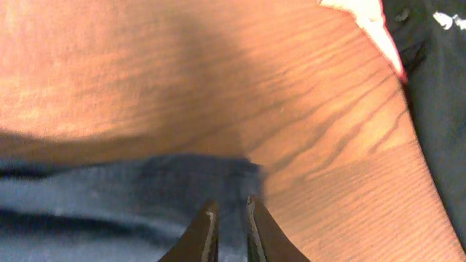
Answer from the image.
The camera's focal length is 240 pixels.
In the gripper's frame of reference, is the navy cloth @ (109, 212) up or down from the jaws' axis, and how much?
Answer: down by 4.3 centimetres
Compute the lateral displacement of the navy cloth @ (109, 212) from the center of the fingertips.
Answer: left by 8.0 centimetres
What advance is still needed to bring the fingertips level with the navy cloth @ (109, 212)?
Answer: 4.6 centimetres
